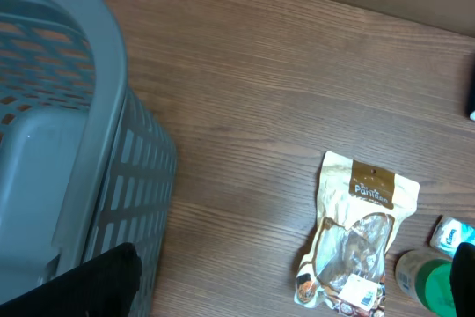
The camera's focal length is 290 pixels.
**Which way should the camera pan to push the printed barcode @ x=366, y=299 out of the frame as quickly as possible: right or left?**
left

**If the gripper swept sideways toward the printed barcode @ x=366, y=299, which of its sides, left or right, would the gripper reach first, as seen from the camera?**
left

